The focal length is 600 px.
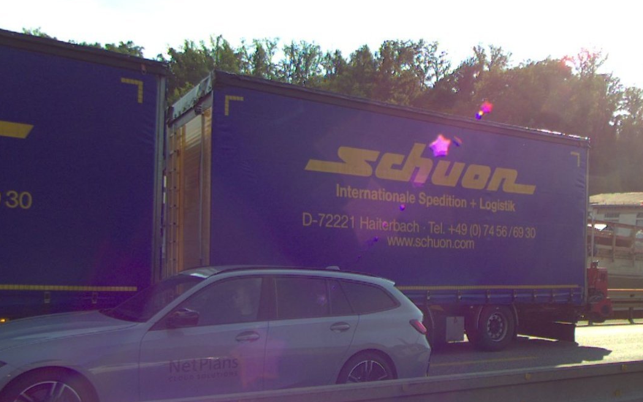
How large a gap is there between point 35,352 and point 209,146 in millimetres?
4317

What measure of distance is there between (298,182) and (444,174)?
2.81 m

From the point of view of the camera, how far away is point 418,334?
20.3ft

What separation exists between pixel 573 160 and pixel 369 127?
4.64 m

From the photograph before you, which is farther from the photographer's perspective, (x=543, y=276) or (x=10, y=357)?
(x=543, y=276)

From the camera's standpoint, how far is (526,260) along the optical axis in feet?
37.0

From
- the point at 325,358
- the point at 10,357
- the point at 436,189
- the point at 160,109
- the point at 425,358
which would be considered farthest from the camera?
the point at 436,189

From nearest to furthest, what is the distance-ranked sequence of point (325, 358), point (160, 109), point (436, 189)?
point (325, 358)
point (160, 109)
point (436, 189)

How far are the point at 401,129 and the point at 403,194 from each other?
102 centimetres

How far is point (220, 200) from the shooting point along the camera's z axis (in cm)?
840

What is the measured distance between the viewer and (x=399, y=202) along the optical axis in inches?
390

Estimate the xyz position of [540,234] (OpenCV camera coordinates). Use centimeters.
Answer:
(423, 61, 1148)

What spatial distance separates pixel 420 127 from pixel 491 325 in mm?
3764

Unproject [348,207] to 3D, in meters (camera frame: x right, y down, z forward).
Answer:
(0.42, 0.10, 9.40)

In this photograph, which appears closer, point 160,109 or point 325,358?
point 325,358

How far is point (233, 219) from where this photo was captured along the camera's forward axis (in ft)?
27.7

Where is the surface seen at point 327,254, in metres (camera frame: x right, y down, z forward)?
(0.09, 0.78, 9.15)

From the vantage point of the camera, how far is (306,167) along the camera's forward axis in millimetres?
9100

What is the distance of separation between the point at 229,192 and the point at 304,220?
48.2 inches

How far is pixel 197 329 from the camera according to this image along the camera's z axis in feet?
16.7

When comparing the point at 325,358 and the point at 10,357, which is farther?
the point at 325,358

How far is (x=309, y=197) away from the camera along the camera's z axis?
9092 mm

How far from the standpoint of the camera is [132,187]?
7.89 meters
